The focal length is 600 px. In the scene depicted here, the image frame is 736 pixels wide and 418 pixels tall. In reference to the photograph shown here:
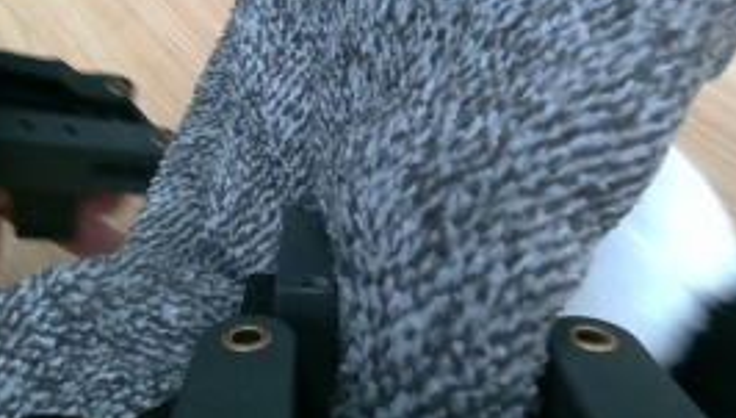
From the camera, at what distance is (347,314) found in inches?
3.06

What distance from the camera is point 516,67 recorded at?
0.247 ft

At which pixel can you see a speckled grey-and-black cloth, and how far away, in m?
(466, 112), 0.076 m

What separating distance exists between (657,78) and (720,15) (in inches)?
0.46

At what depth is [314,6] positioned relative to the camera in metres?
0.097

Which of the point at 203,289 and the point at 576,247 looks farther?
the point at 203,289

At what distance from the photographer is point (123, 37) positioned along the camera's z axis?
29.7 cm

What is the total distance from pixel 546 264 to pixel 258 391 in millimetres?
35

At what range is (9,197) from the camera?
0.157m

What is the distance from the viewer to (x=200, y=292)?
0.100 metres

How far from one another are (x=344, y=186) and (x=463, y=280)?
0.022 metres

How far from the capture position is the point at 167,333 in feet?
0.300

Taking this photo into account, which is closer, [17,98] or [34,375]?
[34,375]

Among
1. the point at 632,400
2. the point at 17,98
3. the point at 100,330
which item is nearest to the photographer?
the point at 632,400

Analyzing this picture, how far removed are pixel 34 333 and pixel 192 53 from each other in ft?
0.726

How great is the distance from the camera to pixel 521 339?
0.231ft

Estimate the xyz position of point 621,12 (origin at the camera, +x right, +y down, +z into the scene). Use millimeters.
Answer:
(30, -23, 73)

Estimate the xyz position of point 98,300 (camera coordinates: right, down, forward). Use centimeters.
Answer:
(-4.3, 1.4, 9.3)
